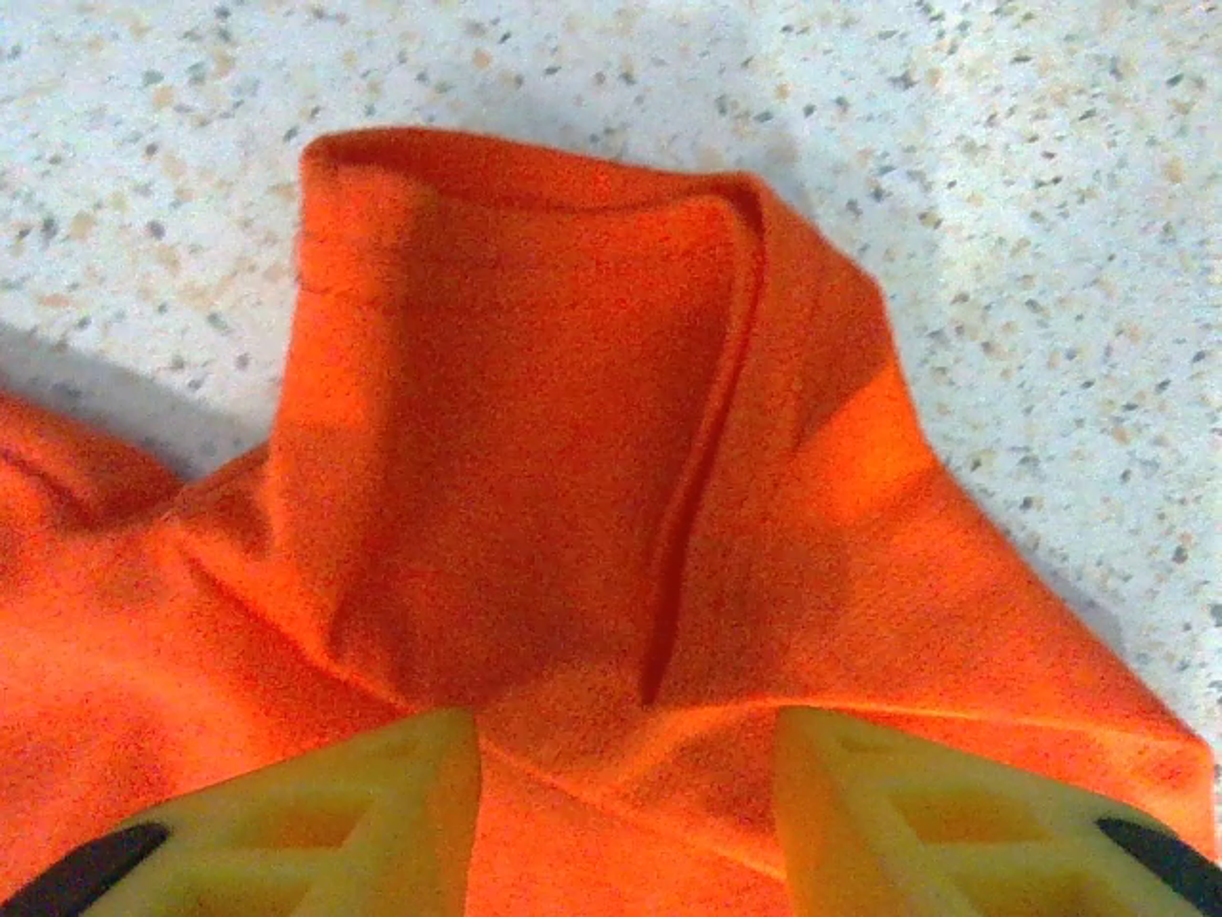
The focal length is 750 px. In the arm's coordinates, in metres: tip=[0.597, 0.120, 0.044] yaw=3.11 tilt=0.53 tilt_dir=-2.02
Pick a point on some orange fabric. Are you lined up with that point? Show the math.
Orange fabric: pixel (596, 482)
Going straight down, the gripper lands at: (599, 706)
Offset right in the picture ≈ 0.001 m
Offset up in the picture ≈ 0.032 m
Picture right, in the arm's axes = (cos(yaw), sin(yaw)) = (cos(3.11), sin(3.11)) = (-1.000, 0.032)
Picture up, in the arm's axes = (-sin(yaw), cos(yaw)) = (-0.032, -1.000)
Move = offset right · picture right + offset up · picture up = 0.001 · (-1.000, 0.032) + 0.032 · (-0.032, -1.000) = (-0.002, -0.032) m
Goal = tip + move = (0.597, 0.120) + (-0.002, -0.032) = (0.595, 0.088) m
Distance to move = √((-0.002)² + (-0.032)²) = 0.032 m
Lined up (within 0.02 m)? 0.032 ≥ 0.02, so no
